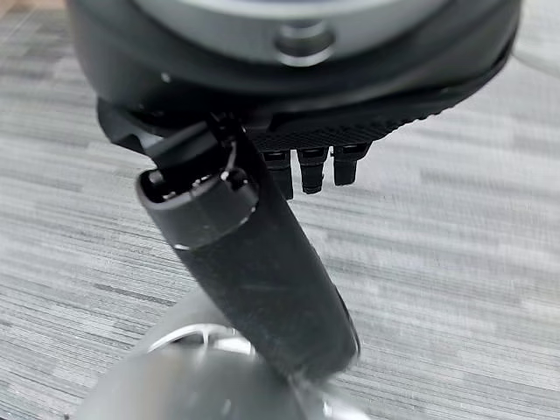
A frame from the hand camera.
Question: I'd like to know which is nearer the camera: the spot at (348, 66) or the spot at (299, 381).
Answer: the spot at (348, 66)

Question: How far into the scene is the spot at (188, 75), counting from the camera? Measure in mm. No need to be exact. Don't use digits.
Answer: forty-six millimetres

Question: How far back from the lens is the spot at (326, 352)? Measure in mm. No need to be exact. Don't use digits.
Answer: ninety-seven millimetres

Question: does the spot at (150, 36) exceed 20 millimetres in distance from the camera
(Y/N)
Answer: Y

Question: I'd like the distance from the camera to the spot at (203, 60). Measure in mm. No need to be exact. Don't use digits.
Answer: forty-four millimetres

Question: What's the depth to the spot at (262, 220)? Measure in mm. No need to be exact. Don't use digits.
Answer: sixty-six millimetres

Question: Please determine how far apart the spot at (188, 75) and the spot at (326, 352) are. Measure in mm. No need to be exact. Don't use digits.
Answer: ninety-five millimetres

